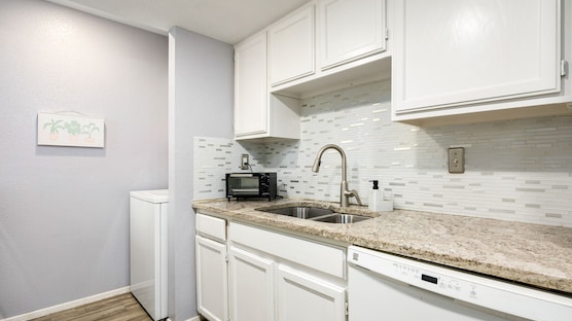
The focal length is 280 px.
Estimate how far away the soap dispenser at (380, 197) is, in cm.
156.4
